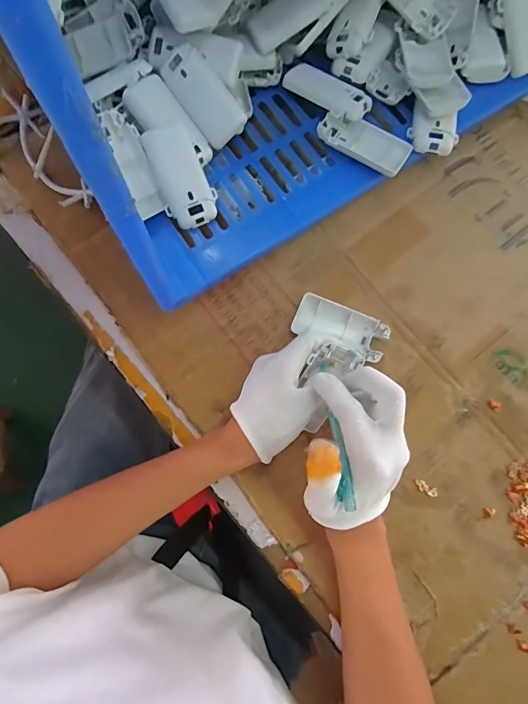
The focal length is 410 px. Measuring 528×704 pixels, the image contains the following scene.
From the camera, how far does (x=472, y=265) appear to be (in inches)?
17.54

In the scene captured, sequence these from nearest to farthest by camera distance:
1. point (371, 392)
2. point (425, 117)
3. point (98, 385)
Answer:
point (371, 392)
point (425, 117)
point (98, 385)

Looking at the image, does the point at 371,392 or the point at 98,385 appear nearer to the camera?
the point at 371,392

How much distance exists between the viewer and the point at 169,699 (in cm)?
28.4

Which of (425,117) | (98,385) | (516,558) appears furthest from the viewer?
(98,385)

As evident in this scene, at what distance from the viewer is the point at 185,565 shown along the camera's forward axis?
17.68 inches

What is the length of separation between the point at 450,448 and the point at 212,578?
289mm

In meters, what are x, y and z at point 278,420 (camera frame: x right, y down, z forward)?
(0.012, 0.059, 0.356)

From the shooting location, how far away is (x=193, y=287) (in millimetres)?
403

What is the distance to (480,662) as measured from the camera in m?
0.36

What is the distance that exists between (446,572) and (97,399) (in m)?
0.47

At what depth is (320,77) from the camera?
0.43 m

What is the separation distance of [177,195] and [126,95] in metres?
0.10

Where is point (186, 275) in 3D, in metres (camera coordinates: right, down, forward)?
(-0.075, -0.075, 0.402)

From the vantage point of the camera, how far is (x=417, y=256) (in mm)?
447

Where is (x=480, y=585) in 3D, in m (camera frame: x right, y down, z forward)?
(0.199, 0.214, 0.379)

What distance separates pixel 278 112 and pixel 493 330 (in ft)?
1.07

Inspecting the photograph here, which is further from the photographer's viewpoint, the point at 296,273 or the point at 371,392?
the point at 296,273

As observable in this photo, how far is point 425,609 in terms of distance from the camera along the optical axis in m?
0.37

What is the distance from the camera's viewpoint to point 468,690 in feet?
1.18

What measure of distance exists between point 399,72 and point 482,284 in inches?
9.61

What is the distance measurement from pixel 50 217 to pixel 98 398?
245mm

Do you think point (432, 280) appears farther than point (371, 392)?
Yes
